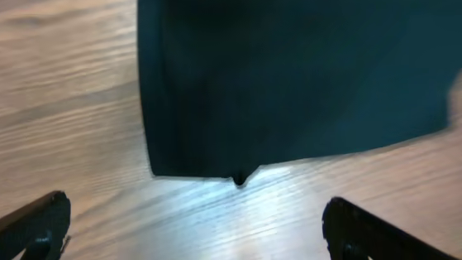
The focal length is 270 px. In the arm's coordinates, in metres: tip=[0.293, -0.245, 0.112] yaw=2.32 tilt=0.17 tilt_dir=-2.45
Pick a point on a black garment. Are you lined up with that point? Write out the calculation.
Black garment: pixel (301, 54)
Where the gripper would land: (196, 111)
Offset right in the image ≈ 0.076 m
Offset up in the image ≈ 0.044 m
Image right, in the arm's axes = (cos(yaw), sin(yaw)) = (cos(2.32), sin(2.32)) = (-0.681, 0.732)
Image up, in the arm's axes = (-sin(yaw), cos(yaw)) = (-0.732, -0.681)
Move = offset right * image right + offset up * image up = 0.076 * (-0.681, 0.732) + 0.044 * (-0.732, -0.681) = (-0.084, 0.026) m
New position = tip + move = (0.293, -0.245) + (-0.084, 0.026) = (0.209, -0.219) m
Length of the move = sqrt((-0.084)^2 + 0.026^2) = 0.088 m
Lined up (within 0.02 m)? 0.088 >= 0.02, so no
